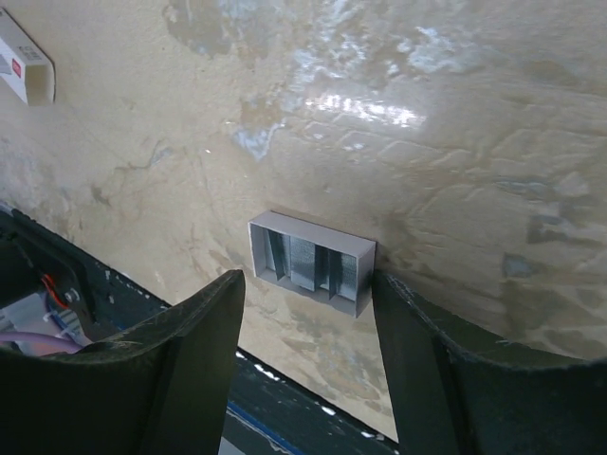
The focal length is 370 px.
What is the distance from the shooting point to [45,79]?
225 millimetres

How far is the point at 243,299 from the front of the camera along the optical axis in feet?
0.482

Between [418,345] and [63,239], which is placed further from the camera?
[63,239]

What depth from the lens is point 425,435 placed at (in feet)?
0.269

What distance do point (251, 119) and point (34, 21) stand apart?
165 mm

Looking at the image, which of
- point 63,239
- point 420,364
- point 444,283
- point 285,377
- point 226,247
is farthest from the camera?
point 63,239

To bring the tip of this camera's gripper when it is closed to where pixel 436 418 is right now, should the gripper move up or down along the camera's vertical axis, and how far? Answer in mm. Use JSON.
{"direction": "down", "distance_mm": 19}

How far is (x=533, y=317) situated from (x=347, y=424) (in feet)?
0.412

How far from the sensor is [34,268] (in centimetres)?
36.4

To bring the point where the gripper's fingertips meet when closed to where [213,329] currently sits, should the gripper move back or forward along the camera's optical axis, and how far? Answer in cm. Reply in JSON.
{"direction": "back", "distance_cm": 4.6}

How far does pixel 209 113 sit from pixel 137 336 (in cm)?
11.3

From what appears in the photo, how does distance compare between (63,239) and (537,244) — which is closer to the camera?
(537,244)

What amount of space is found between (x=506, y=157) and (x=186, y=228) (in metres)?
0.170

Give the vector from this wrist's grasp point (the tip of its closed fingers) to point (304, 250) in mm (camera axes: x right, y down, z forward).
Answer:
(-1, -11, 1)

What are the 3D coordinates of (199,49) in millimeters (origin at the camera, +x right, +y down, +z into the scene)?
(-46, -76, 152)

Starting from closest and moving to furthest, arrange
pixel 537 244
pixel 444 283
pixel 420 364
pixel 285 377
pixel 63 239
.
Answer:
1. pixel 420 364
2. pixel 537 244
3. pixel 444 283
4. pixel 285 377
5. pixel 63 239

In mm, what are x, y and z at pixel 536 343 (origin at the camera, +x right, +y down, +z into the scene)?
(76, 37, 125)

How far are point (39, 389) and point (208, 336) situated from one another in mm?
56

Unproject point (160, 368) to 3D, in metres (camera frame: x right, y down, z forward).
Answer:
(-0.028, 0.025, 0.069)

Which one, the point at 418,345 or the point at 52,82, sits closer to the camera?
the point at 418,345

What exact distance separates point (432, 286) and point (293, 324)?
0.085 meters

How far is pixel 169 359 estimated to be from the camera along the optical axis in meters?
0.073

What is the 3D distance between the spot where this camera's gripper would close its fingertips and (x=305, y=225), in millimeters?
23

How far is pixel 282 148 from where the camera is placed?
150 millimetres

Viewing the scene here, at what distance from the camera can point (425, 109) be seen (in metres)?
0.113

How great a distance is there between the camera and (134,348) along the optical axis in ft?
0.232

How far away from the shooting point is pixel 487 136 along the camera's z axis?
0.106m
